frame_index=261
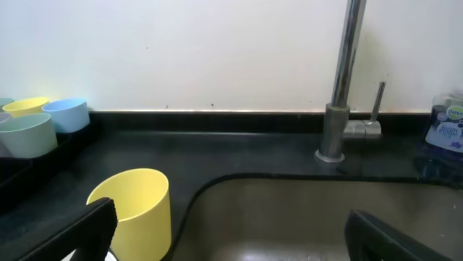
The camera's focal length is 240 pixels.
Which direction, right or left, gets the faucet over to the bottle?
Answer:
right
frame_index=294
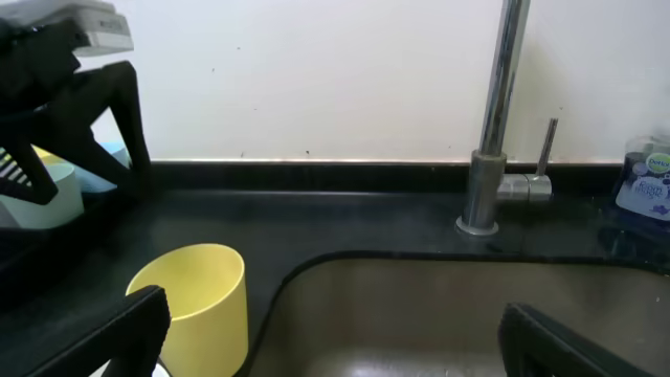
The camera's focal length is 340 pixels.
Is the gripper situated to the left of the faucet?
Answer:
yes
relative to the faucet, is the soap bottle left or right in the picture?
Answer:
right
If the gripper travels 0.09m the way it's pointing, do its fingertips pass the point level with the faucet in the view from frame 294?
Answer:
no
